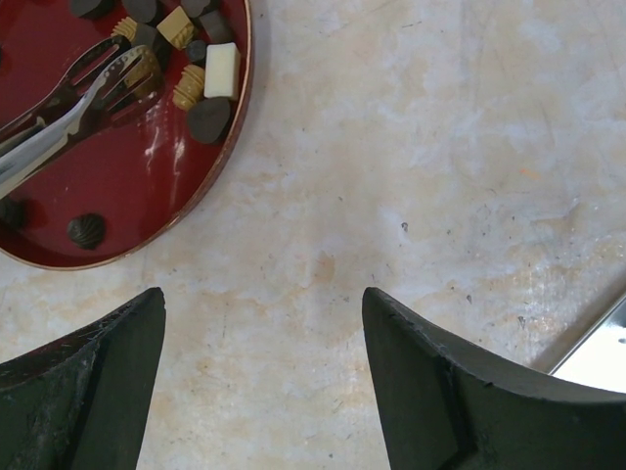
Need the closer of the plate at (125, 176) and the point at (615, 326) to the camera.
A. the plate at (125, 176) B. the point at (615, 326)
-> B
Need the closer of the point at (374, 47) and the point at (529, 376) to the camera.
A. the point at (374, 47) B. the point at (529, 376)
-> B
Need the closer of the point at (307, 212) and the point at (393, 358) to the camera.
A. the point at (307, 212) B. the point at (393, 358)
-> B
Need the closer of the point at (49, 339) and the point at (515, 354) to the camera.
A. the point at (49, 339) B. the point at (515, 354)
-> B
